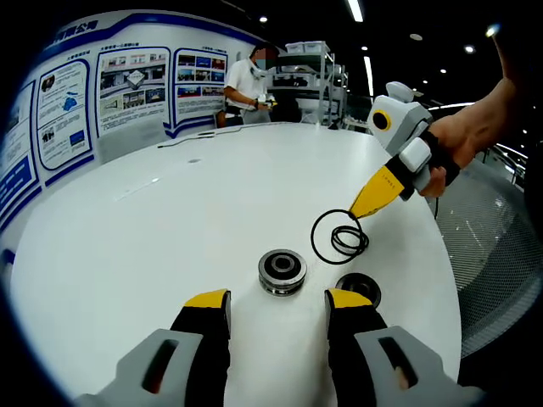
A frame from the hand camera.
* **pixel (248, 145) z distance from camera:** 63.3 cm
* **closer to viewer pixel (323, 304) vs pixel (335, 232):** pixel (323, 304)
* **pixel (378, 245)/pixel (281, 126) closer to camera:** pixel (378, 245)
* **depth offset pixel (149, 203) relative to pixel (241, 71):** -94.1 cm
